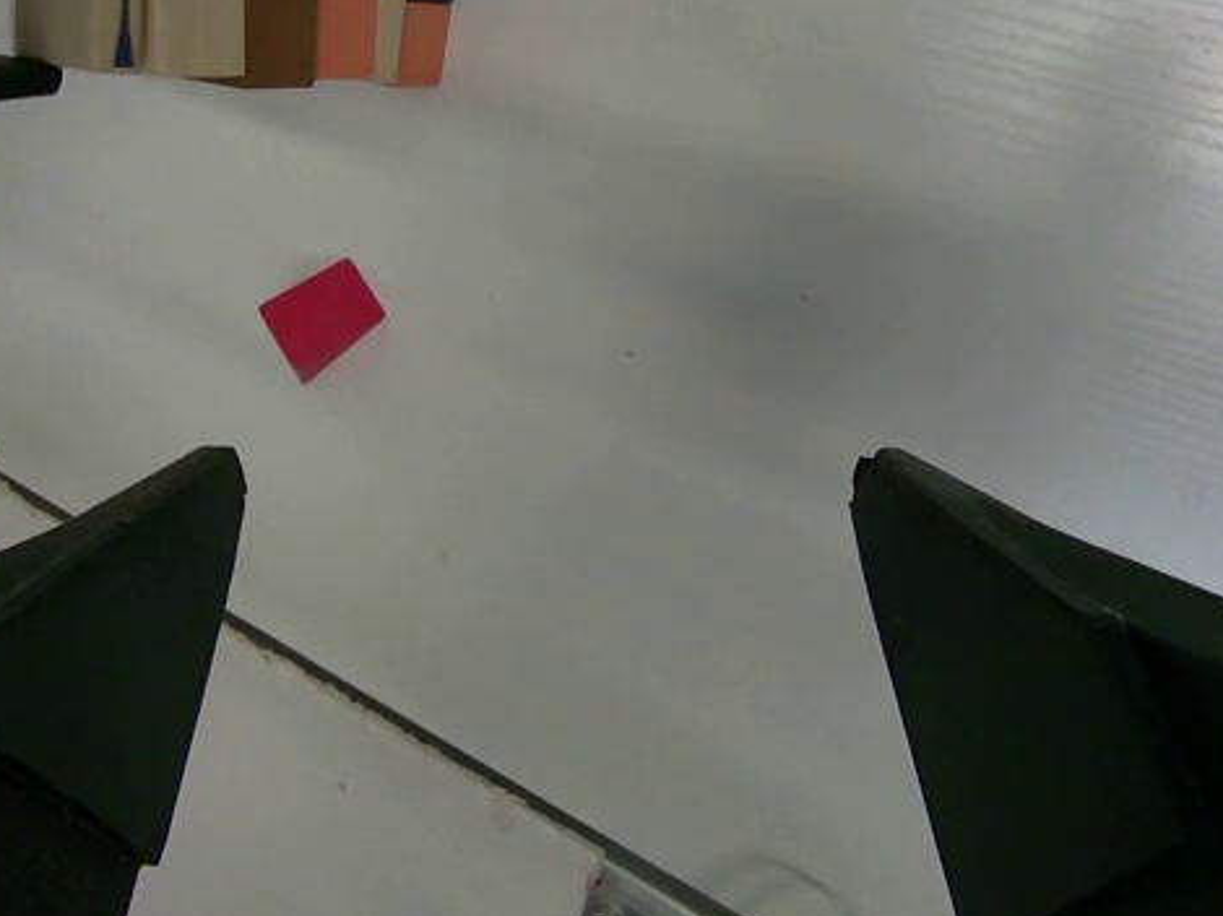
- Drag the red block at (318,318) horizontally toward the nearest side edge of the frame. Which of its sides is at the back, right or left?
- right
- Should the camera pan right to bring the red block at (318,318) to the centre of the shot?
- no
